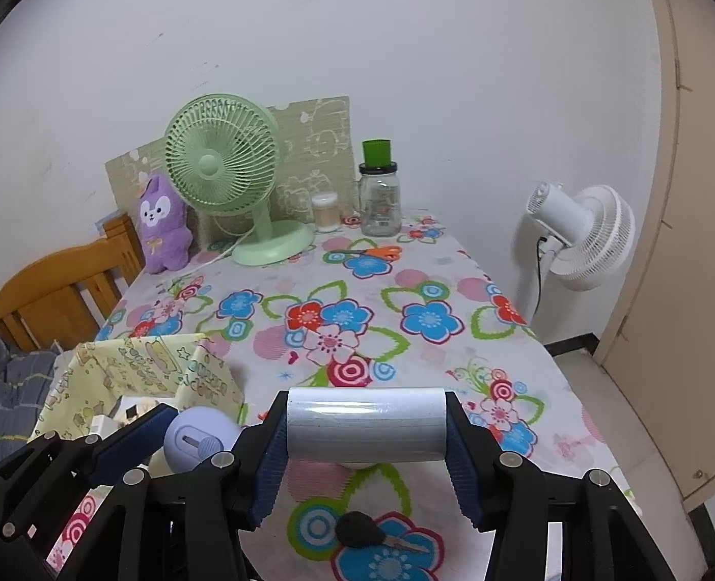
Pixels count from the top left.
Less than 20 centimetres from the camera: is that where pixel (116, 457) is? Return a boolean.
true

Measure how far pixel (543, 268) and pixel (407, 170) are from each other. (in centimetres) Spell it out.
forty-one centimetres

Looking at this photo, is pixel (560, 413) or pixel (223, 536) farther from where the picture was taken?
pixel (560, 413)

